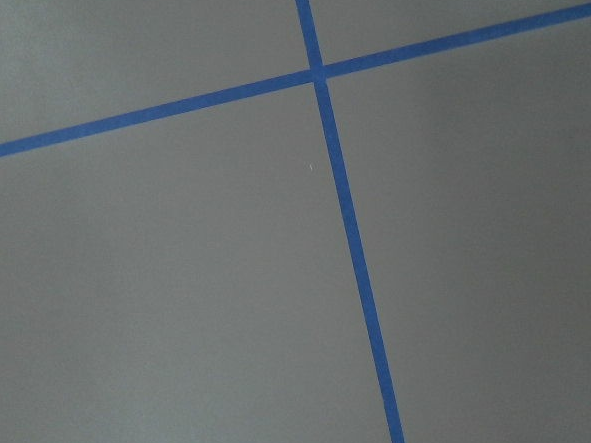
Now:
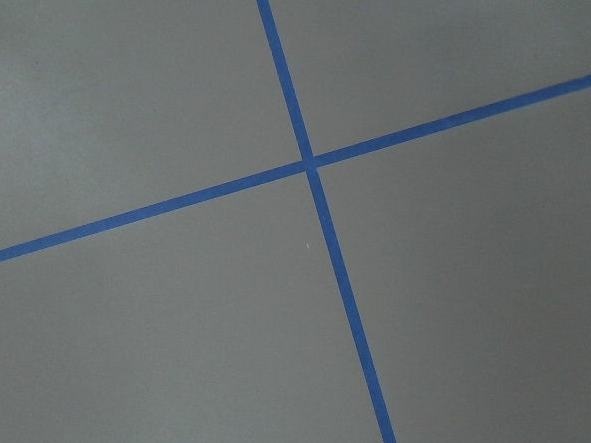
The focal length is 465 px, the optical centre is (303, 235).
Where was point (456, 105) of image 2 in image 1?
[487, 16]
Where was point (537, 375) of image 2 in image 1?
[547, 319]
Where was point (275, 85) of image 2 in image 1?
out of view
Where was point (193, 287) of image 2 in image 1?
[181, 205]
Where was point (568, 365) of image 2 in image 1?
[581, 310]
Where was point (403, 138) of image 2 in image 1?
[425, 51]
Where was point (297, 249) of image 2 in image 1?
[298, 169]
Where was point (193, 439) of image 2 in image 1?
[175, 368]
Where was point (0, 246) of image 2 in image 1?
out of view
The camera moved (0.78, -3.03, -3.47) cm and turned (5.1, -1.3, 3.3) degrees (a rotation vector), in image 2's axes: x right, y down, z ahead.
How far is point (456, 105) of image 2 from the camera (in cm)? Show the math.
Match in image 1: (487, 16)
Lens distortion: small
With the camera's turn undone = (487, 16) rotated by (-5.1, 1.3, -3.3) degrees = (481, 53)
Shift in y = 53 − 105 = -52 px
Pixels from centre = 53 − 235 = -182 px
Depth = (focal length × move down − pixels from centre × move ahead) / shift = (465 × (-3.03) − (-182) × (-3.47)) / (-52) = (-1408.95 − 631.54) / (-52) = -2040.49 / (-52) = 39.2 cm
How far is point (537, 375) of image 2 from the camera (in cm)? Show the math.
Match in image 1: (547, 319)
Lens distortion: small
With the camera's turn undone = (547, 319) rotated by (-5.1, 1.3, -3.3) degrees = (571, 349)
Shift in x = 571 − 537 = 34 px
Pixels from centre = 571 − 303 = 268 px
Depth = (focal length × move right − pixels from centre × move ahead) / shift = (465 × 0.78 − 268 × (-3.47)) / 34 = (362.7 − (-929.96)) / 34 = 1292.66 / 34 = 38.0 cm
